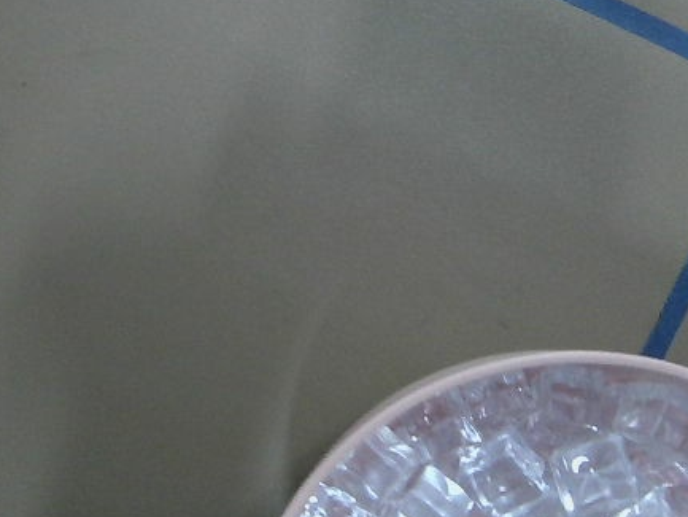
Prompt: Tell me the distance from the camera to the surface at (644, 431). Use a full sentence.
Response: The distance between the lens and the surface at (644, 431) is 261 mm.

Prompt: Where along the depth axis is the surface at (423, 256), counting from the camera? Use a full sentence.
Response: From the viewpoint of this photo, the surface at (423, 256) is 312 mm away.

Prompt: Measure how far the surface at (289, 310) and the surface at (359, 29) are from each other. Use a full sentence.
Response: In the real scene, the surface at (289, 310) and the surface at (359, 29) are separated by 122 mm, point to point.

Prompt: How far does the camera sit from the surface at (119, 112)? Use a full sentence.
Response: The surface at (119, 112) sits 304 mm from the camera.

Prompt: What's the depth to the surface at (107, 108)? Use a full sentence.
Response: Measured from the camera, the surface at (107, 108) is 304 mm away.

